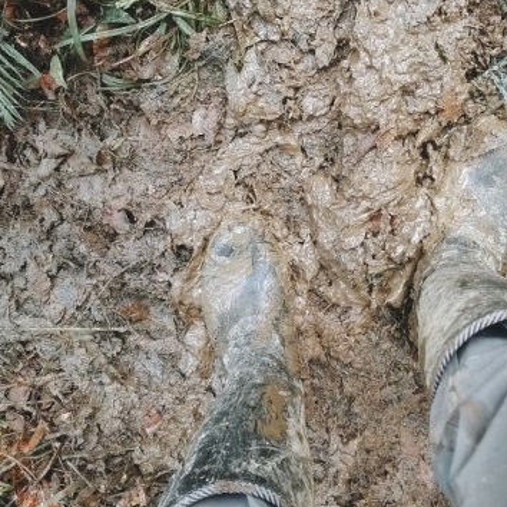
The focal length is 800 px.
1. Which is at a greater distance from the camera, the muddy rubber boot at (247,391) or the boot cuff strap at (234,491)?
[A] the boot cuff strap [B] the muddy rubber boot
B
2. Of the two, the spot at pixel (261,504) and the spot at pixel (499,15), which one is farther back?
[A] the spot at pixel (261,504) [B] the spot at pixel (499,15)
B
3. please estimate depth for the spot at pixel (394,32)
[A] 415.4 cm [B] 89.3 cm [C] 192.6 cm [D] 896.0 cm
B
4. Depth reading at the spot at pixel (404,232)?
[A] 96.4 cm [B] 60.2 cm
A
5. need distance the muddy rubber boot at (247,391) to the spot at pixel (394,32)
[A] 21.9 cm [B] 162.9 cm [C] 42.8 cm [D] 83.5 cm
C
